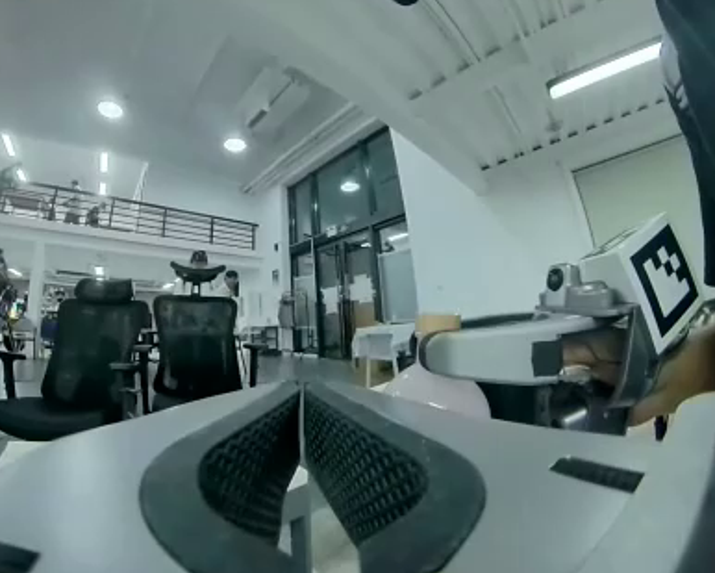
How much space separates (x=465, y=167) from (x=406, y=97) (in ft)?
4.493

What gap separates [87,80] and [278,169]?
15.385 feet

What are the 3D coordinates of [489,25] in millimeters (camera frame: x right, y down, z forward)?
(1001, -1710, 1404)

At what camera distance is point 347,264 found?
224.64 inches

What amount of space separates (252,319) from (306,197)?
3.344 metres

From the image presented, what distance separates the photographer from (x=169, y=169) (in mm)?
5737

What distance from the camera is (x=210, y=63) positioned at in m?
3.548

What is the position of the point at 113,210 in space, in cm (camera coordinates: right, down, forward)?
(-527.9, -158.1, 454.6)

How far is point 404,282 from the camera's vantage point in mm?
4946

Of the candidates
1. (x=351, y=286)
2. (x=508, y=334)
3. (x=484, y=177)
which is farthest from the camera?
(x=351, y=286)

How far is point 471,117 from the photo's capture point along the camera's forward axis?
243.9 centimetres

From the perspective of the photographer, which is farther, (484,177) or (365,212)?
(365,212)

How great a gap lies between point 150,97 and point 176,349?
5568 millimetres

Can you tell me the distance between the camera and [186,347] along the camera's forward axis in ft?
4.728

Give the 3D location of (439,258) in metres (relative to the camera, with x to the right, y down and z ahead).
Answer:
(1.225, -0.396, 4.170)

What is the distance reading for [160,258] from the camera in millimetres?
4969

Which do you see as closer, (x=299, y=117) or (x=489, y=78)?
(x=489, y=78)

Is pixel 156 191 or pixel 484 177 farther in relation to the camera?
pixel 156 191

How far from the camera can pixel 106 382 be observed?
1.001 m

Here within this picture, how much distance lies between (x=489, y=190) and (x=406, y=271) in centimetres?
190.9

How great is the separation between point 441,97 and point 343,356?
15.732 feet

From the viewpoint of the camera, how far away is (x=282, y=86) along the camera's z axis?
14.334 ft

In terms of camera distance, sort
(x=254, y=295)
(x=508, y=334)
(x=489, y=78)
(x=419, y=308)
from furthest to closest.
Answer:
(x=254, y=295) → (x=419, y=308) → (x=489, y=78) → (x=508, y=334)
